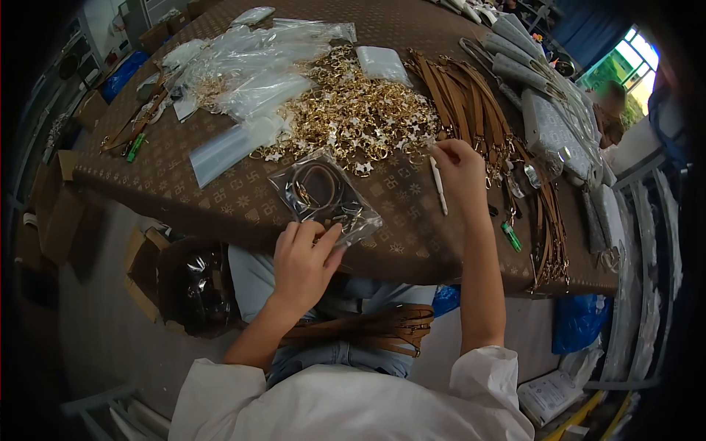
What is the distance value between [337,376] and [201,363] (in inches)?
7.27

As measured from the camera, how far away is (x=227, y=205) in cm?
32.6

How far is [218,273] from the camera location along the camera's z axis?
566 mm

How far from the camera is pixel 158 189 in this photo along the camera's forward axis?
0.31 meters

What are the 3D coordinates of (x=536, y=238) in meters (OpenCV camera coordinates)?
(0.441, 0.042, 0.406)

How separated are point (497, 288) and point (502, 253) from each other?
16.0 cm

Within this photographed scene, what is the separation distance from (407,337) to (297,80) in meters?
0.62

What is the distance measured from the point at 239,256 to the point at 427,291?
0.47m

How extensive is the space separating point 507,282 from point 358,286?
458 millimetres

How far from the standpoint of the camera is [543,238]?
39.6 centimetres

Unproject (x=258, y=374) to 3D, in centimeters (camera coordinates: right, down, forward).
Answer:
(-13.1, 21.4, 24.3)

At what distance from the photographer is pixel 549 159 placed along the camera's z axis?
1.031 feet

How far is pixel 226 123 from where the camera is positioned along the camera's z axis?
0.37 metres

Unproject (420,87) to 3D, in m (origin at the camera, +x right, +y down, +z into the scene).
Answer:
(0.175, -0.342, 0.485)

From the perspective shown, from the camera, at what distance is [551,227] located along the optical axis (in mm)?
395

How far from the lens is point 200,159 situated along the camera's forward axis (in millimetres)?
338

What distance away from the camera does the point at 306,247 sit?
0.871 ft

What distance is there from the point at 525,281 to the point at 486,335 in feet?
0.72
